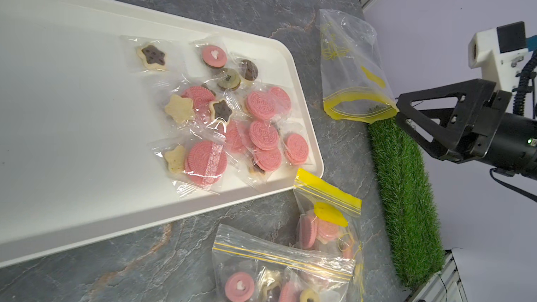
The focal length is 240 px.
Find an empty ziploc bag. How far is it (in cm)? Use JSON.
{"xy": [353, 60], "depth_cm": 45.3}
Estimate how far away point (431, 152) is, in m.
0.272
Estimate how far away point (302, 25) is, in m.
0.471
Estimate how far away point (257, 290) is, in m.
0.267
